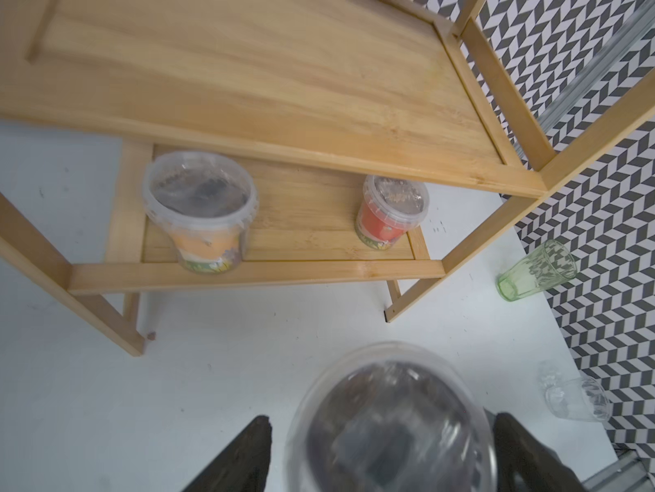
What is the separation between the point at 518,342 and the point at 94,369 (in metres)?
0.694

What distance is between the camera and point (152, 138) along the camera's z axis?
12.5 centimetres

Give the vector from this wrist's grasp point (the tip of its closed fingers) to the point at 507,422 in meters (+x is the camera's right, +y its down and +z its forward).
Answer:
(0.042, -0.004, -0.015)

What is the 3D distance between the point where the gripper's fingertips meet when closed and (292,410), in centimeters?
31.8

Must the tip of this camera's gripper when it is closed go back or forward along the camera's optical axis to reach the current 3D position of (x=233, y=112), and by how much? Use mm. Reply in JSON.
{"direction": "forward", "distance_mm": 49}

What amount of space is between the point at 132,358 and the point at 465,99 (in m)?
0.446

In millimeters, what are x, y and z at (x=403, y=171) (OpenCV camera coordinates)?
(47, -41, 163)

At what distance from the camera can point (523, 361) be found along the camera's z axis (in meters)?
0.505

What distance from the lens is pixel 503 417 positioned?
0.081 meters

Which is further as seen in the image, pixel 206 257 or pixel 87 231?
pixel 87 231

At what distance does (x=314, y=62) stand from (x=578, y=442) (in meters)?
0.732

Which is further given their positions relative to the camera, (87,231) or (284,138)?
(87,231)

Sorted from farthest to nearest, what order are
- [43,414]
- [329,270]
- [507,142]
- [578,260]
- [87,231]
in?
[578,260] → [87,231] → [43,414] → [329,270] → [507,142]

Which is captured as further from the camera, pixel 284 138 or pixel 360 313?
pixel 360 313

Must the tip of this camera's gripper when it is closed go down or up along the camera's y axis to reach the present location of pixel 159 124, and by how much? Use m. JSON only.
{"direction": "up", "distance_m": 0.101}

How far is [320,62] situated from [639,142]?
68.6 cm

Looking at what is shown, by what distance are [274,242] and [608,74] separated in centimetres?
79.6

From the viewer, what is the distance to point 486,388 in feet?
1.485

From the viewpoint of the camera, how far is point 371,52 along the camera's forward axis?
224 mm

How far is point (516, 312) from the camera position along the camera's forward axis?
566 millimetres

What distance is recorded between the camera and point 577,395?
412 millimetres

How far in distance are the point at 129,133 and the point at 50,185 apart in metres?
0.424

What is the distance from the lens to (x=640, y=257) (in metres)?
0.459

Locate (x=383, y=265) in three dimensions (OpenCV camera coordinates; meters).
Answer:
(0.065, 0.021, 0.303)

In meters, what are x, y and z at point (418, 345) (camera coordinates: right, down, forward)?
(0.163, 0.165, 0.461)

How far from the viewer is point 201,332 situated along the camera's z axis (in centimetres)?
38.7

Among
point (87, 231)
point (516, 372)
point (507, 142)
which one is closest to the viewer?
point (507, 142)
